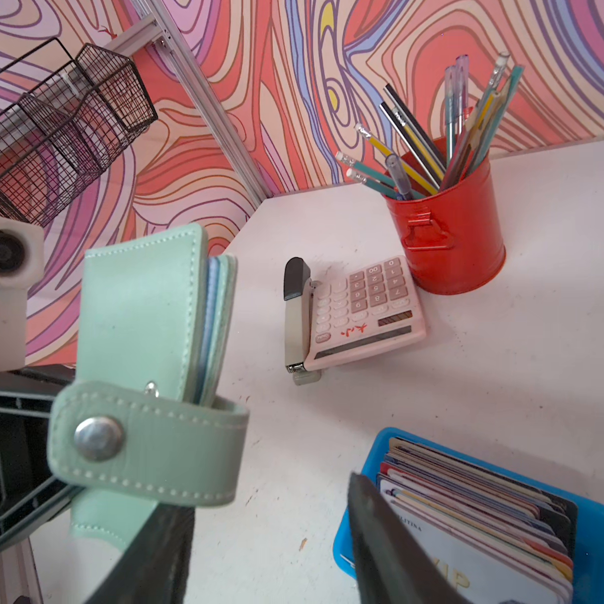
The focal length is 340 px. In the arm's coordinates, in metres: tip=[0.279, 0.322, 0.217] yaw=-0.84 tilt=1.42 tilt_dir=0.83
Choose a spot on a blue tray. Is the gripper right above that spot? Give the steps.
Blue tray: pixel (599, 544)
Where the gripper would land: (261, 494)
Offset right in the image ≈ 0.095 m
Offset up in the image ≈ 0.019 m (measured parallel to the ground, though from here the point appears below the landing spot)
Image right, in the arm's axes = (cos(yaw), sin(yaw)) = (cos(-0.84), sin(-0.84)) = (0.667, -0.745)
Image up, in the arm's axes = (-sin(yaw), cos(yaw)) = (0.745, 0.667)
Move = offset right * image right + offset up * image up = 0.095 * (0.667, -0.745) + 0.019 * (0.745, 0.667) = (0.078, -0.058) m
Goal = tip + move = (0.279, 0.322) + (0.078, -0.058) = (0.357, 0.264) m
Length of the move = sqrt(0.078^2 + (-0.058)^2) = 0.097 m
Lined up (within 0.02 m)? 0.097 >= 0.02, so no
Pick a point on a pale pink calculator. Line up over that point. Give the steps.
Pale pink calculator: pixel (367, 315)
Where the gripper would land: (261, 494)
Offset right in the image ≈ 0.028 m
Offset up in the image ≈ 0.232 m
Image right, in the arm's axes = (cos(yaw), sin(yaw)) = (cos(-0.84), sin(-0.84)) = (0.667, -0.745)
Image up, in the arm's axes = (-sin(yaw), cos(yaw)) = (0.745, 0.667)
Move = offset right * image right + offset up * image up = 0.028 * (0.667, -0.745) + 0.232 * (0.745, 0.667) = (0.192, 0.134) m
Goal = tip + move = (0.279, 0.322) + (0.192, 0.134) = (0.471, 0.456) m
Length of the move = sqrt(0.192^2 + 0.134^2) = 0.234 m
Lined up already (within 0.02 m)? 0.234 >= 0.02, so no
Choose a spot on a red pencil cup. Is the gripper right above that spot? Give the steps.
Red pencil cup: pixel (448, 225)
Where the gripper would land: (261, 494)
Offset right in the image ≈ 0.125 m
Offset up in the image ≈ 0.229 m
Image right, in the arm's axes = (cos(yaw), sin(yaw)) = (cos(-0.84), sin(-0.84)) = (0.667, -0.745)
Image up, in the arm's axes = (-sin(yaw), cos(yaw)) = (0.745, 0.667)
Move = offset right * image right + offset up * image up = 0.125 * (0.667, -0.745) + 0.229 * (0.745, 0.667) = (0.254, 0.060) m
Goal = tip + move = (0.279, 0.322) + (0.254, 0.060) = (0.533, 0.382) m
Length of the move = sqrt(0.254^2 + 0.060^2) = 0.261 m
Lined up (within 0.02 m)? 0.261 >= 0.02, so no
